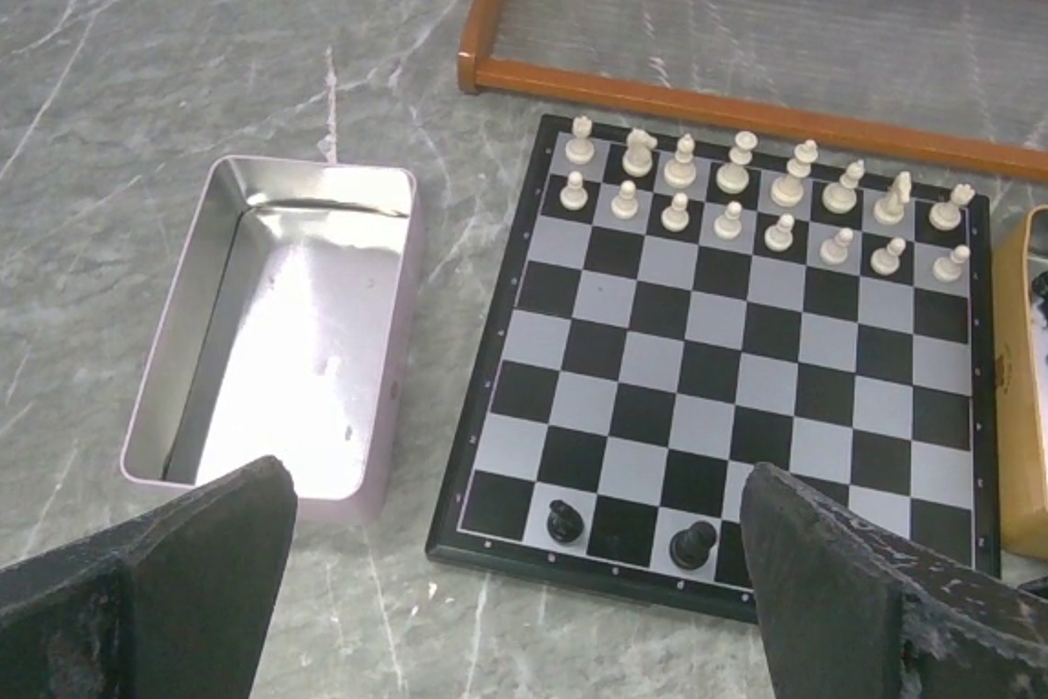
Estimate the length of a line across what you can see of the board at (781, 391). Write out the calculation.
Physical size ≈ 27.9 cm
Edges: (483, 334), (994, 432)
Apparent size = √((994 − 483)² + (432 − 334)²) = 520 px
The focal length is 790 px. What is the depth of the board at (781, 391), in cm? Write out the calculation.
Distance from the camera = focal length × physical size / apparent size = 790 × 27.9 / 520 = 42.4 cm
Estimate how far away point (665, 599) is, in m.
0.378
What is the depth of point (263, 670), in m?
0.374
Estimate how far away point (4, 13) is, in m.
0.542
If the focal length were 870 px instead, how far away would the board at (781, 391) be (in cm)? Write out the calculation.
Distance from the camera = focal length × physical size / apparent size = 870 × 27.9 / 520 = 46.7 cm
